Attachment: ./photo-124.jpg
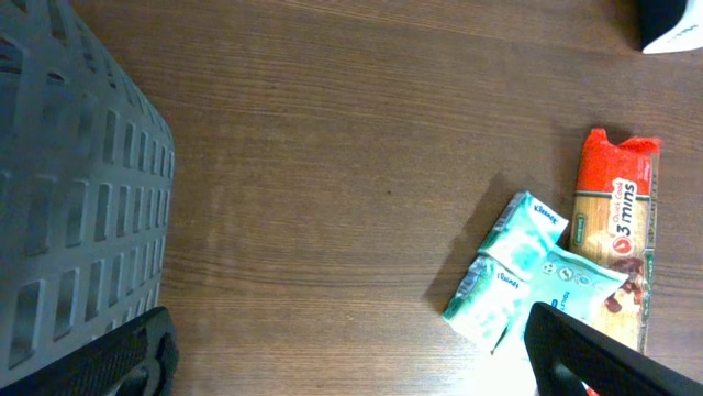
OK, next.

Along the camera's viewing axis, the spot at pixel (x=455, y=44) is 37.7cm out.
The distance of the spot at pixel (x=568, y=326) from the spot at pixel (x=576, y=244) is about 35.9cm.
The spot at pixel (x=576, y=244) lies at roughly 38.2cm from the camera.
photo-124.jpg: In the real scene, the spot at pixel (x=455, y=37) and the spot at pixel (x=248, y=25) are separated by 21.2cm, point to point.
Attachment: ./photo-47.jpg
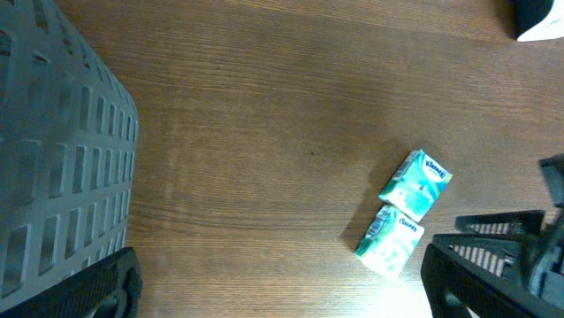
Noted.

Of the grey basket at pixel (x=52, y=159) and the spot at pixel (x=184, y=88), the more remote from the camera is the spot at pixel (x=184, y=88).
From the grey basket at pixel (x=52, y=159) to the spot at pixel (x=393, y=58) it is 37.4cm.
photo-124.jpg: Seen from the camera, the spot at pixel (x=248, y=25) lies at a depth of 34.0cm.
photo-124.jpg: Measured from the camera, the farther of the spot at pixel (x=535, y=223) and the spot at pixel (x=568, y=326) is the spot at pixel (x=535, y=223).
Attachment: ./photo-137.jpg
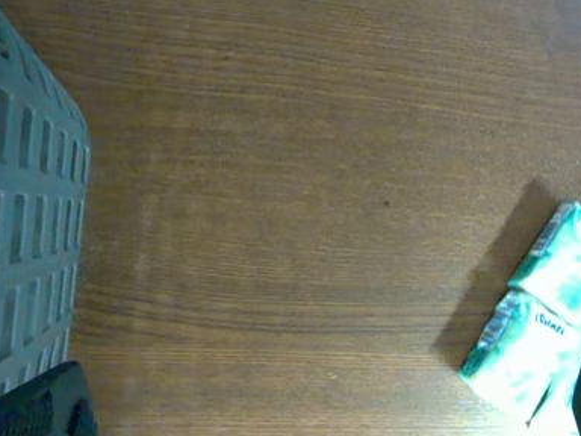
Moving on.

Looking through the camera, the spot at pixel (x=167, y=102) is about 34.3cm away.
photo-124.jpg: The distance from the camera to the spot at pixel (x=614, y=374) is 6.4cm.
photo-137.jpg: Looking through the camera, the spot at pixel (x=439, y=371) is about 35.7cm away.
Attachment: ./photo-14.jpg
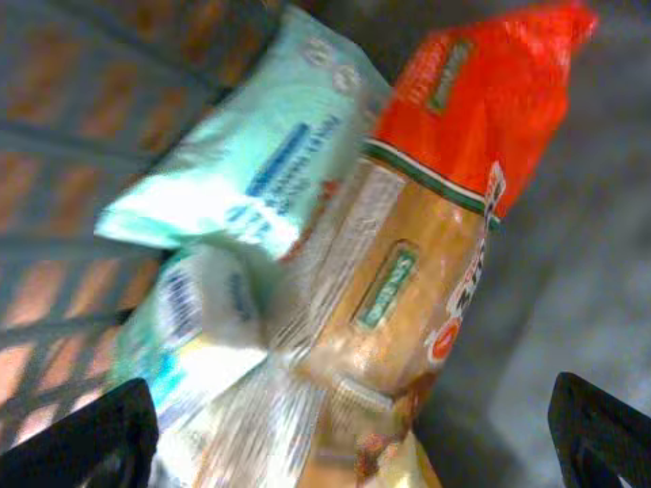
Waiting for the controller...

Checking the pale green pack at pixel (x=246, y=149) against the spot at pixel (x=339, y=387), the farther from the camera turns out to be the pale green pack at pixel (x=246, y=149).
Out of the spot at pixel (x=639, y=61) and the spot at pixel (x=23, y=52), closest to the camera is the spot at pixel (x=23, y=52).
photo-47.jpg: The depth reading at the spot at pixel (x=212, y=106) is 34.0cm.
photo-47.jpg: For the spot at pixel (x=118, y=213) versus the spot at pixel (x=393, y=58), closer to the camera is the spot at pixel (x=118, y=213).
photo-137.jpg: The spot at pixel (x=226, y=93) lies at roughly 34.7cm from the camera.
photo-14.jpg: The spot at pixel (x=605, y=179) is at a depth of 18.3cm.
